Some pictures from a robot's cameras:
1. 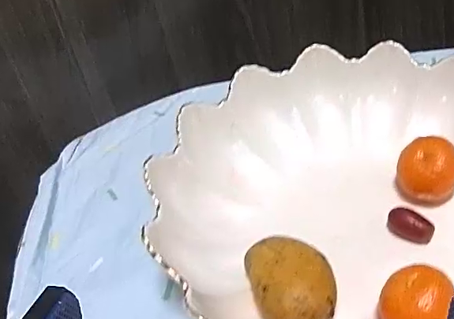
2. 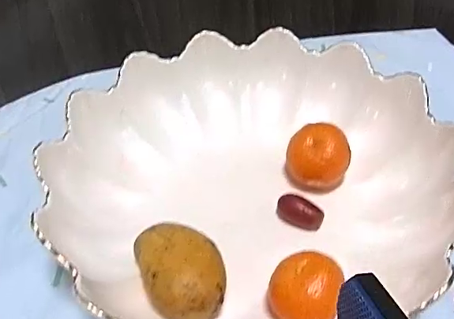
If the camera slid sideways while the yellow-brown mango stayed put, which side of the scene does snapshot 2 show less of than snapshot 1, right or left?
left

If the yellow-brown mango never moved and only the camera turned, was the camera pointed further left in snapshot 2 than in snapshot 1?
no

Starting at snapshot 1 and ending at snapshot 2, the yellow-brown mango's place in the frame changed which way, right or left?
left

